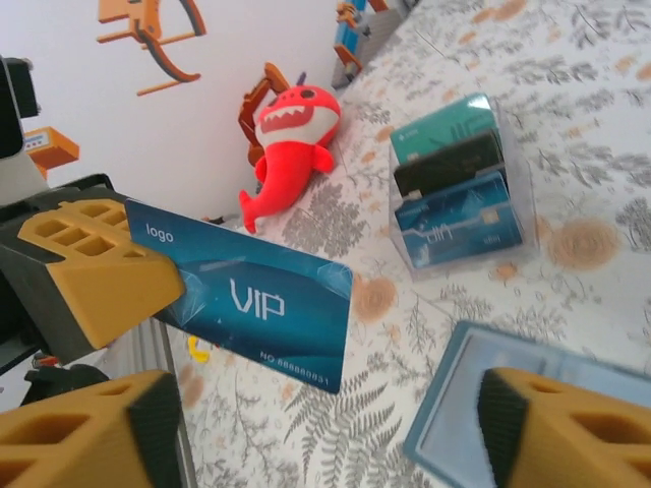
Operator: How much distance separates the camera from the surface at (x=635, y=193) (centimeters)? Tell me briefly.
Robot: Approximately 27.2 centimetres.
Operator: What's the range from the camera to the surface at (x=241, y=197) (centimeters)? Answer in a sentence.
Robot: That's 59.0 centimetres.
Operator: Estimate, in the real 3D scene, the distance from the surface at (x=587, y=150) to the surface at (x=241, y=197). [centimeters] Tell me briefly.
Robot: About 43.1 centimetres.
Operator: which is deeper the surface at (x=570, y=266) or the surface at (x=236, y=78)
Answer in a sentence.
Robot: It would be the surface at (x=236, y=78).
